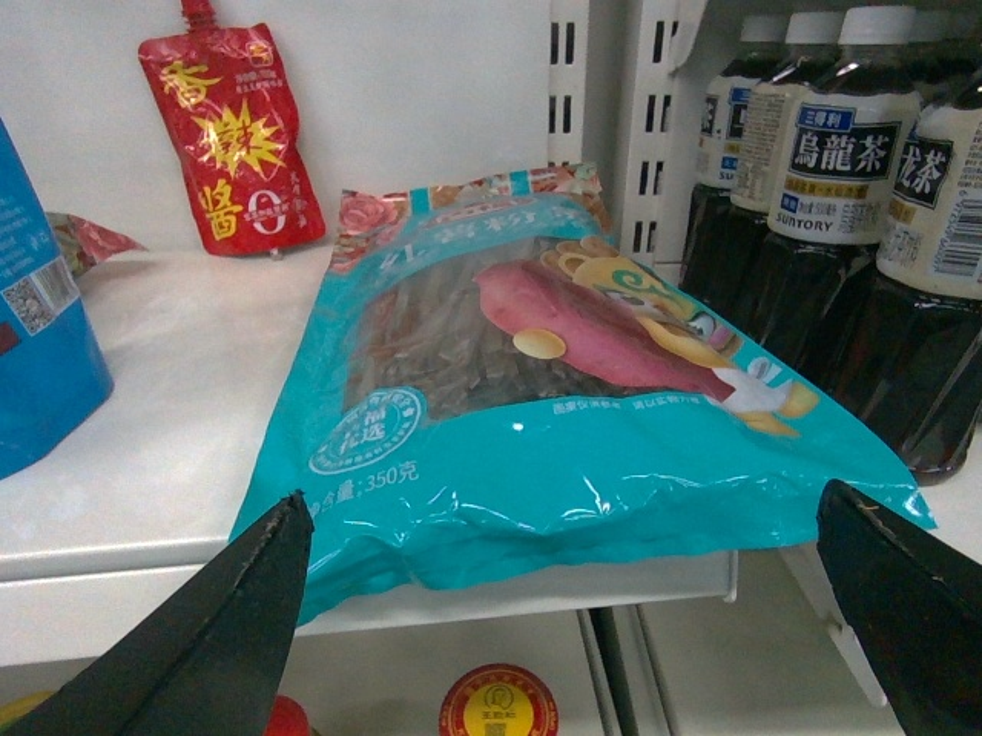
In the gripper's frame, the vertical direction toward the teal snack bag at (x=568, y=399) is down.
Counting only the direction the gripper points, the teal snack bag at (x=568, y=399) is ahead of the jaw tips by 10 cm.
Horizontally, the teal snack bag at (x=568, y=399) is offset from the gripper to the right.
